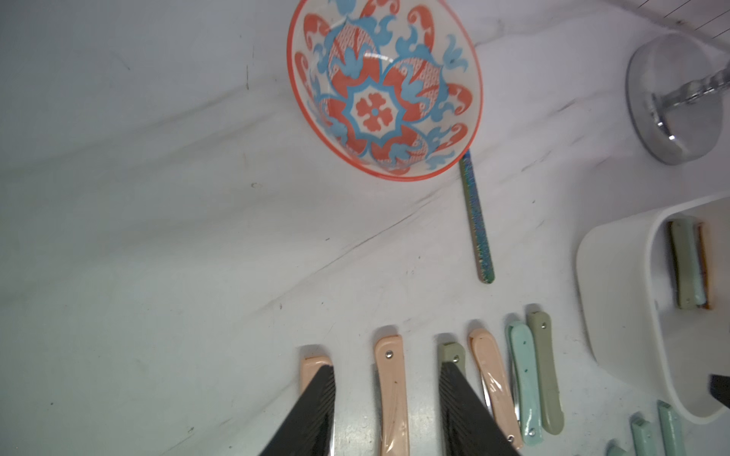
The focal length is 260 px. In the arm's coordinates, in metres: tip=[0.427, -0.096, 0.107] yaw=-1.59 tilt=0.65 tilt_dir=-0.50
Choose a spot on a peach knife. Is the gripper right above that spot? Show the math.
Peach knife: at (391, 402)
Spot straight below the gripper: (335, 318)
Offset right in the picture: about 0.038 m
Offset up in the picture: about -0.054 m
Picture right, in the arm's axes = (cos(yaw), sin(yaw)) = (cos(-1.59), sin(-1.59)) = (-0.019, -1.000)
Picture up, in the arm's axes = (-sin(yaw), cos(yaw)) = (1.000, -0.019)
Move = offset right * picture right + offset up * picture up = 0.038 * (-0.019, -1.000) + (-0.054) * (1.000, -0.019) = (-0.055, -0.037) m
Goal = tip + move = (0.427, -0.096) + (-0.055, -0.037) = (0.372, -0.133) m
Distance to move = sqrt((-0.055)^2 + (-0.037)^2) = 0.066 m
Lined up (within 0.02 m)? 0.066 >= 0.02, so no
